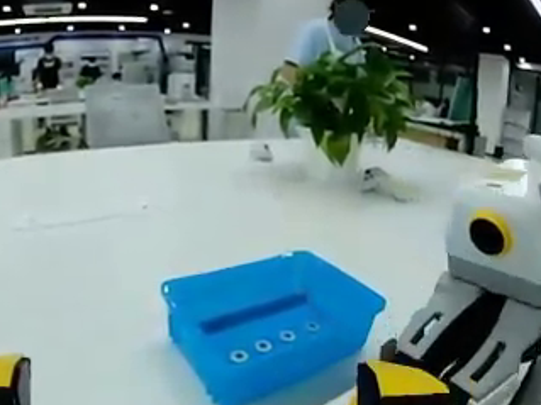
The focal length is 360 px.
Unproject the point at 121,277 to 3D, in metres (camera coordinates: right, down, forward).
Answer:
(-0.171, 0.089, 0.387)

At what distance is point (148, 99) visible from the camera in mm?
1740

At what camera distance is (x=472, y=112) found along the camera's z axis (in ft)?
5.485

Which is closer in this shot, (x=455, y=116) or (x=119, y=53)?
(x=455, y=116)

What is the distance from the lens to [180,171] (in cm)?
84.8

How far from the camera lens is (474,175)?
1.148 metres

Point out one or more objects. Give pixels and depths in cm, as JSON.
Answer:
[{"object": "container", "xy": [272, 324], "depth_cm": 33.8}, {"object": "potted plant", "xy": [340, 97], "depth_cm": 69.8}]

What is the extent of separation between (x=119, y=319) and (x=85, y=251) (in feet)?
0.524

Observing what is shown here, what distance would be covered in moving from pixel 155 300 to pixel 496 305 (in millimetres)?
315

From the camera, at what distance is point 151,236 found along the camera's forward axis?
0.503 metres

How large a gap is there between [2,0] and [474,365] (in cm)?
606.3

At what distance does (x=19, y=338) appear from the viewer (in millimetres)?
253

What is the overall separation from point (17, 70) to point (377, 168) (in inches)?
211.14

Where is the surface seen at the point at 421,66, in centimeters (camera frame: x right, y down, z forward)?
(216.8, -181.0, 442.5)

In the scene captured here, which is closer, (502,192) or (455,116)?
(502,192)

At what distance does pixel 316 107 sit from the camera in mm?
760

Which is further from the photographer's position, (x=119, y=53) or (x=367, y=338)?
(x=119, y=53)

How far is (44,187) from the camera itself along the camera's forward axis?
651mm
